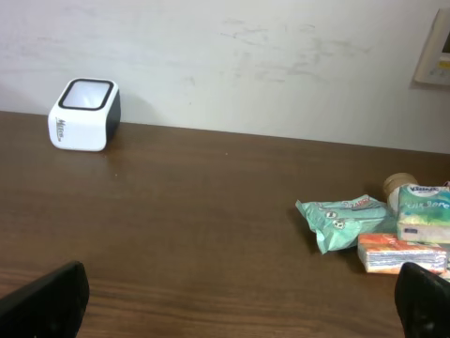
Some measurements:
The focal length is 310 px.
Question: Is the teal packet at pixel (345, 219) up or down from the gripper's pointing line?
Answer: down

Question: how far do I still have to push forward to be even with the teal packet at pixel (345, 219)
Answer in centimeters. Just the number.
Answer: 21.8

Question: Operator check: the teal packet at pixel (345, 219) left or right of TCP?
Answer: right

